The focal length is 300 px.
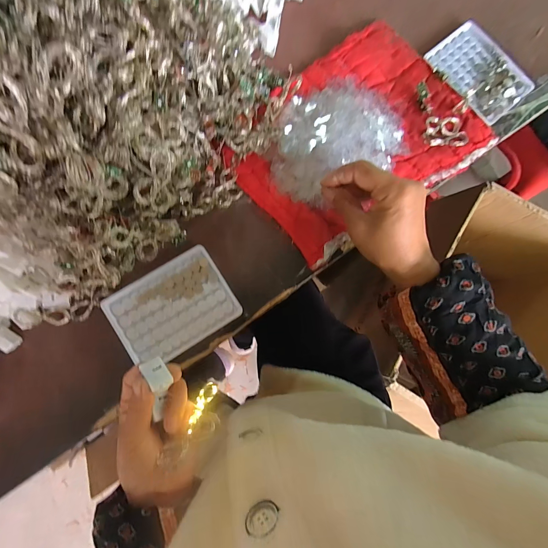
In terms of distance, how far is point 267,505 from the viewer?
0.20 metres

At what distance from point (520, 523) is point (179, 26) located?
1.403 feet

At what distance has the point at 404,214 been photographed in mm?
279

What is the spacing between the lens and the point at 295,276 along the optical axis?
36.6 cm

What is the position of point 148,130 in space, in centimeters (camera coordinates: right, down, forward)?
(-12.0, -13.4, 28.5)

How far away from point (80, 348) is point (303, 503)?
28.5 centimetres

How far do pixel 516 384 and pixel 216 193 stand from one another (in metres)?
0.36

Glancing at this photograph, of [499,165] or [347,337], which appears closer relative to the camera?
[347,337]

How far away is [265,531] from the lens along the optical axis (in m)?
0.19

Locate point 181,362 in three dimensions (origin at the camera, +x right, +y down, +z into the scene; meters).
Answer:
(-0.106, 0.101, 0.329)

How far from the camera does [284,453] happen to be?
23.8 centimetres

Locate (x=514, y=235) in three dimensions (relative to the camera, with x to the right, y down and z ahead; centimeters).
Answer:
(56.4, -8.7, 74.6)

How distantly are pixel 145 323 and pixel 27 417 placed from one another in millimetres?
169

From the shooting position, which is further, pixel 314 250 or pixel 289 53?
pixel 289 53

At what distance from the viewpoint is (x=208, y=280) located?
1.120 feet

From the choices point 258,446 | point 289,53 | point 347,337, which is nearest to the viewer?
point 258,446

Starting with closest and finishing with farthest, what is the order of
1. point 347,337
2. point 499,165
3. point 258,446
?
point 258,446 < point 347,337 < point 499,165

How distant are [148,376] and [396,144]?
39.5 cm

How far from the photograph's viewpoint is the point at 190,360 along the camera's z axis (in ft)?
1.10

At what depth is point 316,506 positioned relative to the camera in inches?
7.36

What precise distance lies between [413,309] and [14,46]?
14.63 inches

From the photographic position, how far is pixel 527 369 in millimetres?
292

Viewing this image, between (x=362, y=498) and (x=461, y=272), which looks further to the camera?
(x=461, y=272)
